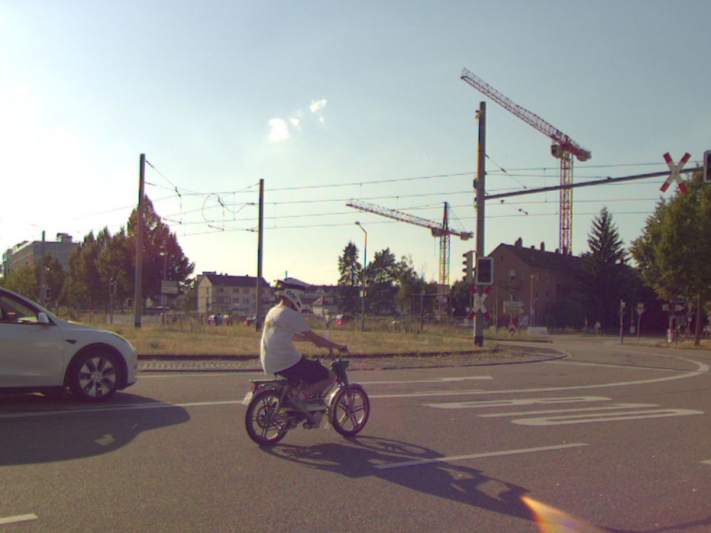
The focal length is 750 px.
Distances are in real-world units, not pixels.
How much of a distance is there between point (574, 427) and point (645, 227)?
4888 centimetres

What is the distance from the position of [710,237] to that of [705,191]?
346 centimetres

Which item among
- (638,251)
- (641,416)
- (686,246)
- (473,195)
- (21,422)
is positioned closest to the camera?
(21,422)

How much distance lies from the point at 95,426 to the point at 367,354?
1196cm

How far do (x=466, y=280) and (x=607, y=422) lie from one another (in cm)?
1766

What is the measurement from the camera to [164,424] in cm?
853

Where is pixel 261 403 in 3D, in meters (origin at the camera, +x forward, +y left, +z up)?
(7.40, 0.95, -1.31)

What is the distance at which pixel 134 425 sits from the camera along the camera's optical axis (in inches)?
323

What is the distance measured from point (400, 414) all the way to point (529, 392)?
13.8 feet

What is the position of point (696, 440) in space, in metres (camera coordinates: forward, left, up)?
(8.82, -3.80, -1.89)

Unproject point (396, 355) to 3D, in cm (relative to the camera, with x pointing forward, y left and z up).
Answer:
(1962, -102, -223)

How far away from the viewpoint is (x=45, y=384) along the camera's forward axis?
9.54m

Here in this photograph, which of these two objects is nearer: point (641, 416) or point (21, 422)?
point (21, 422)

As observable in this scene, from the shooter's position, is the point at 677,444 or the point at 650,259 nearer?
the point at 677,444

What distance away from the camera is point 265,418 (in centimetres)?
738

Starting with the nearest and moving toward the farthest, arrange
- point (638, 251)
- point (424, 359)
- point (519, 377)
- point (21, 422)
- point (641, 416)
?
1. point (21, 422)
2. point (641, 416)
3. point (519, 377)
4. point (424, 359)
5. point (638, 251)

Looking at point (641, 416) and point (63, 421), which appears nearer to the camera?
point (63, 421)

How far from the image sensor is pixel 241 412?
737cm

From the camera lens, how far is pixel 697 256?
5236 cm

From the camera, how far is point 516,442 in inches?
328

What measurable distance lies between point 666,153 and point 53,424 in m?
25.1

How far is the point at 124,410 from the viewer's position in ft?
30.7

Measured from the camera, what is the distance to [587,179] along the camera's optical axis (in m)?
26.8
